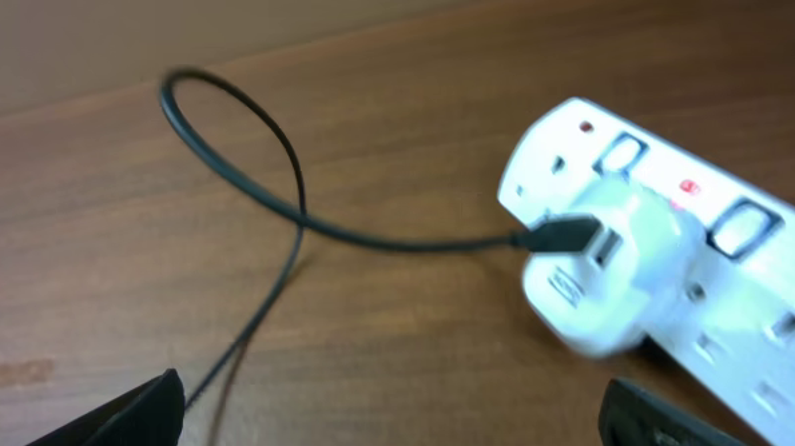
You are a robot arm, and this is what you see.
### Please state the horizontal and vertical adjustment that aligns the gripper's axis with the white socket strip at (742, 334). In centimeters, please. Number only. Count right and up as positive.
+12.2, -2.2

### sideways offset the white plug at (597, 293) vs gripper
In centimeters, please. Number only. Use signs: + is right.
+7.7

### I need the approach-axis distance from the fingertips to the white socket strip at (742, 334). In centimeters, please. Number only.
5.2

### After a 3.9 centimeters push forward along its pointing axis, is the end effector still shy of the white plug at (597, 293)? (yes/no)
Yes

